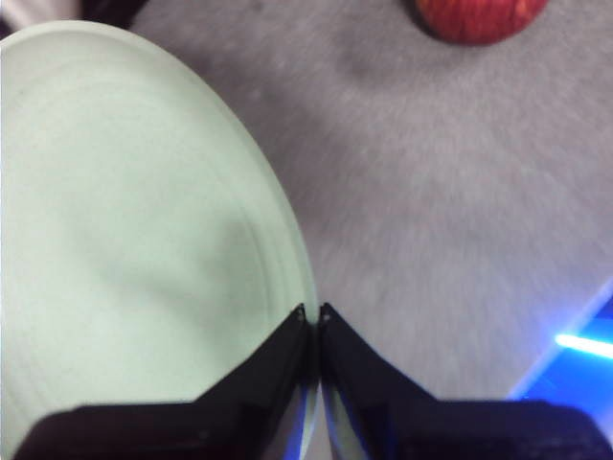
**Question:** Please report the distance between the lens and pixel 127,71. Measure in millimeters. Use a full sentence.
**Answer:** Pixel 127,71 sits 144mm from the camera.

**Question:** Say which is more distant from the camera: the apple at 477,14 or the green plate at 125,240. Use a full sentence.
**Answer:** In terms of distance to the camera, between the apple at 477,14 and the green plate at 125,240 the larger belongs to the apple.

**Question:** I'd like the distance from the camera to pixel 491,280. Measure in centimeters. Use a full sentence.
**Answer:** The camera is separated from pixel 491,280 by 24.0cm.

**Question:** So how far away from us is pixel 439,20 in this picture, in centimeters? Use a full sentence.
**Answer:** The estimated depth of pixel 439,20 from the camera is 23.0cm.

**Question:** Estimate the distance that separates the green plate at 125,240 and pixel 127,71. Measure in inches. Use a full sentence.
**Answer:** The estimated distance from pixel 127,71 to the green plate at 125,240 is 2.5in.

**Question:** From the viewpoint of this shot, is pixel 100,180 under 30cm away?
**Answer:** Yes.

